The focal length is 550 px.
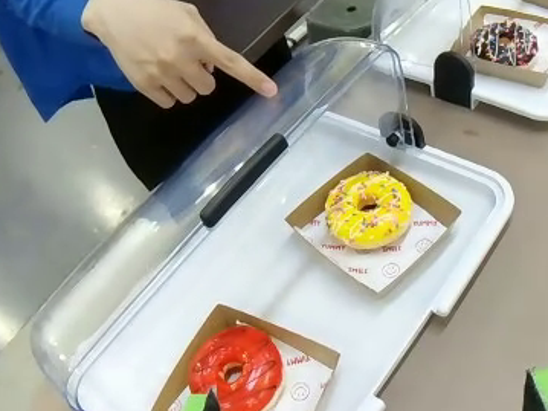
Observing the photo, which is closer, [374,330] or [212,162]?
[212,162]

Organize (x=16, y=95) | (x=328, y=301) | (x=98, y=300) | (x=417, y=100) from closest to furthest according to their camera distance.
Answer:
(x=98, y=300) → (x=328, y=301) → (x=417, y=100) → (x=16, y=95)

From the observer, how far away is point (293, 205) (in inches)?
25.26

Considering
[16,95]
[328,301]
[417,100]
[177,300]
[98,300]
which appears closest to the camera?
[98,300]

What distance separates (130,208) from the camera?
2.072m

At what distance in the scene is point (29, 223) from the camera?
219.0 cm

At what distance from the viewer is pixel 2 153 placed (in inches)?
101.96

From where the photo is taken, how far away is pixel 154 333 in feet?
1.919

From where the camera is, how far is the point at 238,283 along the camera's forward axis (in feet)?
1.954

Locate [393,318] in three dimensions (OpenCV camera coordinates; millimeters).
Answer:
(114, 110, 519)

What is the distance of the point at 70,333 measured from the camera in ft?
1.324

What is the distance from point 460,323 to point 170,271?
11.08 inches

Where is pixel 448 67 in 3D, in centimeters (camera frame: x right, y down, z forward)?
(21.4, -17.4, 65.3)

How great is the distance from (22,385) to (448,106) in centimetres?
159.2

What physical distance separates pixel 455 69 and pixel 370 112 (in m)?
0.129

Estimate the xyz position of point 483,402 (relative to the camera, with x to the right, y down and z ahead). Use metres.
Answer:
(0.184, 0.177, 0.448)

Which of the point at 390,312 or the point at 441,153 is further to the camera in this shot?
the point at 441,153

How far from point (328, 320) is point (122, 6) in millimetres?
354

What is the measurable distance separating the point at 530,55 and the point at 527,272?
0.321 m

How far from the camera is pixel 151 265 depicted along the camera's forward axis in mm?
414

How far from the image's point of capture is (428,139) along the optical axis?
65.9 cm

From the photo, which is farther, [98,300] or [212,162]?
[212,162]

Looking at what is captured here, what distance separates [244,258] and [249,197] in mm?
88
